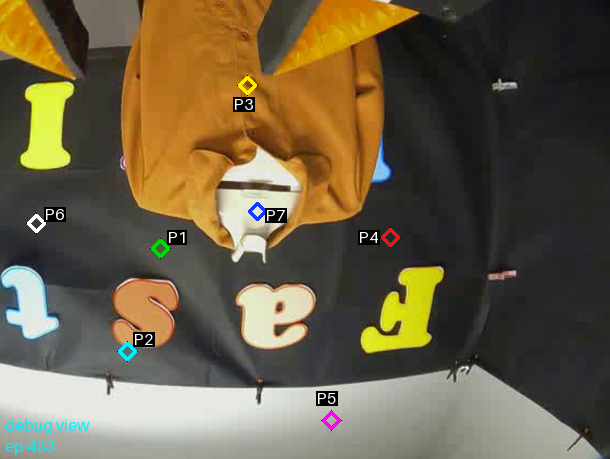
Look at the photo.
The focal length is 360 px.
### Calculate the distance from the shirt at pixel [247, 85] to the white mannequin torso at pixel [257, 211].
The segment joining the shirt at pixel [247, 85] and the white mannequin torso at pixel [257, 211] has a length of 23.3 cm.

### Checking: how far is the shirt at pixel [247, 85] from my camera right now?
The photo places the shirt at pixel [247, 85] at a depth of 51.2 cm.

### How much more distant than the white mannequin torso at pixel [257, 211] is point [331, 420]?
Relative to the white mannequin torso at pixel [257, 211], point [331, 420] is further back by 67.3 cm.

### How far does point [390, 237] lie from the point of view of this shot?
The estimated depth of point [390, 237] from the camera is 106.1 cm.

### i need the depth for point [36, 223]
Looking through the camera, point [36, 223] is about 81.3 cm away.

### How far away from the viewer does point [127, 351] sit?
The distance from the camera to point [127, 351] is 95.6 cm.

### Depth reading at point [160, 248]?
Point [160, 248] sits 92.8 cm from the camera.

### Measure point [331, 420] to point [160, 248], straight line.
The Euclidean distance from point [331, 420] to point [160, 248] measures 103.6 cm.

